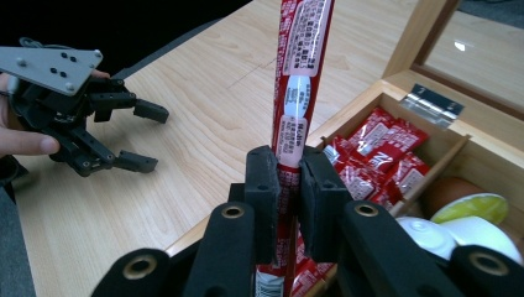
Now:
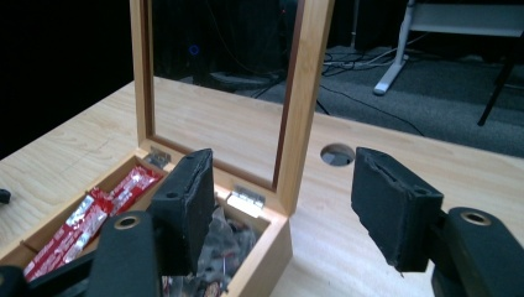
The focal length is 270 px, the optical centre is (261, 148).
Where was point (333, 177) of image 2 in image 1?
out of view
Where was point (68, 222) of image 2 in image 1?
hidden
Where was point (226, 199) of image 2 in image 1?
out of view
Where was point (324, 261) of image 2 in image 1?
out of view
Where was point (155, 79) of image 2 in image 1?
out of view
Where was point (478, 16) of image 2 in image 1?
out of view
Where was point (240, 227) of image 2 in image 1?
out of view
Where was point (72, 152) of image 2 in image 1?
[236, 63]
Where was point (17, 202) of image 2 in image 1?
[186, 116]
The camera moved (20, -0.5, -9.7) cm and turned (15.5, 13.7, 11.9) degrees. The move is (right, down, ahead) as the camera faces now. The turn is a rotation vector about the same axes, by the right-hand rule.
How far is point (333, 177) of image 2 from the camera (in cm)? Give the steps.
Same point in image 1: out of view, so can't triangulate
Depth ≈ 36.8 cm
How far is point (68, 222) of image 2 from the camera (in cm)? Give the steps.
Same point in image 1: hidden, so can't triangulate
Depth ≈ 28.3 cm
